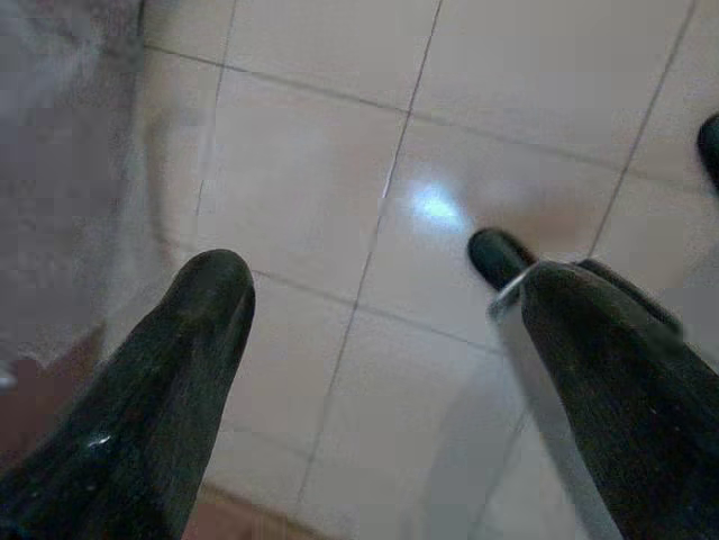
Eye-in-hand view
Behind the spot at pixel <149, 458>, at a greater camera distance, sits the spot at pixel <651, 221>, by 53.0 cm.
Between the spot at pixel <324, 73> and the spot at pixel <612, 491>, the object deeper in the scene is the spot at pixel <324, 73>.
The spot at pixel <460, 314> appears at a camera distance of 67.1 cm.
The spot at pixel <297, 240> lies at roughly 70.4 cm from the camera.
